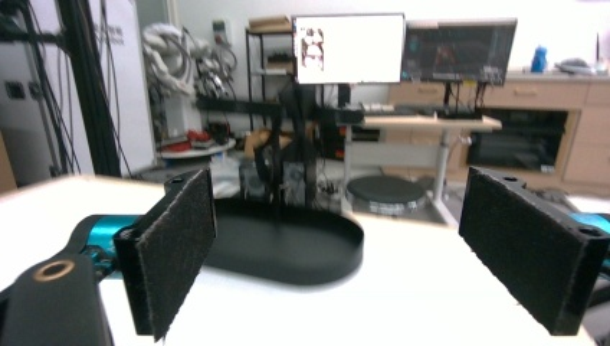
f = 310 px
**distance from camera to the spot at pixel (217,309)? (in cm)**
32.2 cm.

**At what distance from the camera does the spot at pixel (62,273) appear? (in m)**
0.055 m.

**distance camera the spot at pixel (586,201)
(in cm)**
213.8 cm.

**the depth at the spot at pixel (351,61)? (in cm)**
174.3 cm.

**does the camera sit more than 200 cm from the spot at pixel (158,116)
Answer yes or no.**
Yes.

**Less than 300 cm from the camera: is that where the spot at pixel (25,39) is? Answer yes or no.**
Yes.

